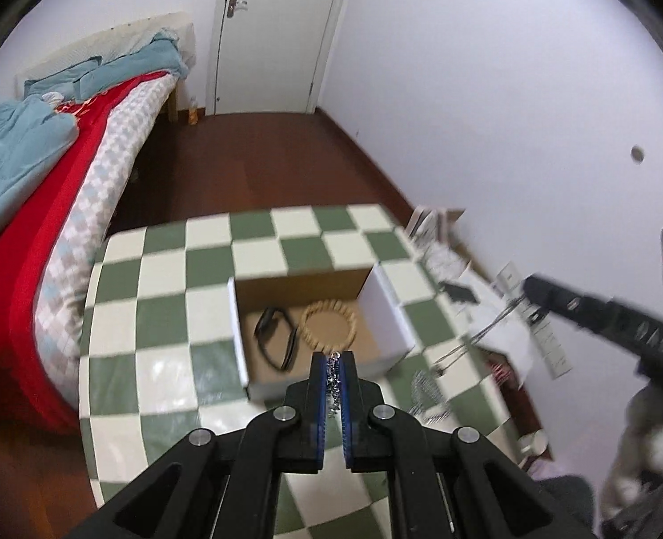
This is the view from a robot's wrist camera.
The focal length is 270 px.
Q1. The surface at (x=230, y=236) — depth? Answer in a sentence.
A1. The distance between the lens and the surface at (x=230, y=236) is 16.6 inches.

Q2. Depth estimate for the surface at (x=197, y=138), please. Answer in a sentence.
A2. The image puts the surface at (x=197, y=138) at a depth of 60.0 inches.

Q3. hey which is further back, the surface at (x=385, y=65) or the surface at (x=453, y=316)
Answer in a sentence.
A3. Measured from the camera, the farther of the surface at (x=385, y=65) and the surface at (x=453, y=316) is the surface at (x=385, y=65).

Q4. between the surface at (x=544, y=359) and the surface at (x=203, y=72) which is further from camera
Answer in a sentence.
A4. Of the surface at (x=544, y=359) and the surface at (x=203, y=72), the more remote from the camera is the surface at (x=203, y=72).

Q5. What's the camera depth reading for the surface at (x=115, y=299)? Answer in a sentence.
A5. The camera sees the surface at (x=115, y=299) at a depth of 11.7 inches.

